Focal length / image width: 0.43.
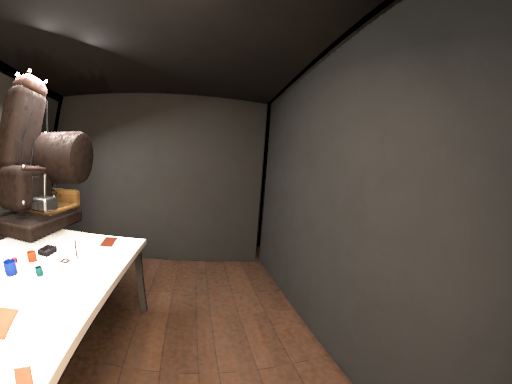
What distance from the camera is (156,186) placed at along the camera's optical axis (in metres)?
2.988

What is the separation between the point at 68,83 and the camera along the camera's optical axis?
6.565 ft

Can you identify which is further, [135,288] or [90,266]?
[135,288]

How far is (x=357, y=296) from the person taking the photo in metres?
1.217

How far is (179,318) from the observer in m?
1.742

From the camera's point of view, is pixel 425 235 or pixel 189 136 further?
pixel 189 136

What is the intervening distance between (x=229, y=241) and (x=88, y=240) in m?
2.166

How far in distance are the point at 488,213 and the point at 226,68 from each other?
8.198 ft

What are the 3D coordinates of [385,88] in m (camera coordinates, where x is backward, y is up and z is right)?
(-1.062, 0.629, 0.786)

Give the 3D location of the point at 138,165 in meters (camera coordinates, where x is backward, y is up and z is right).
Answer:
(-2.893, 0.391, -1.736)

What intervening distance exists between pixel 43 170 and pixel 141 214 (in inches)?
69.17

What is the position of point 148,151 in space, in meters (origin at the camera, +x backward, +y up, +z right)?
(-2.914, 0.596, -1.582)

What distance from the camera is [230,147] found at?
3.207 m

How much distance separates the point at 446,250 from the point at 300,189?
160.9 cm

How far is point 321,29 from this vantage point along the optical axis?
129.5cm

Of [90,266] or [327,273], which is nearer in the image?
[90,266]

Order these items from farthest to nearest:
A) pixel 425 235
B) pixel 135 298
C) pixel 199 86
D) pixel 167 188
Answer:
pixel 167 188
pixel 199 86
pixel 135 298
pixel 425 235

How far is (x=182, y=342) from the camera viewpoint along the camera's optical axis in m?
1.419

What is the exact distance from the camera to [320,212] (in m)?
1.801

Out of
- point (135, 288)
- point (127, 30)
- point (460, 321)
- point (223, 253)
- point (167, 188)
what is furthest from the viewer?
point (223, 253)

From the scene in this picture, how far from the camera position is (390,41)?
94.6 cm

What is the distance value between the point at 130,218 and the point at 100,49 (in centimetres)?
236.4

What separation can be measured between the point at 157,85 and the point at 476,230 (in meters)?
3.418
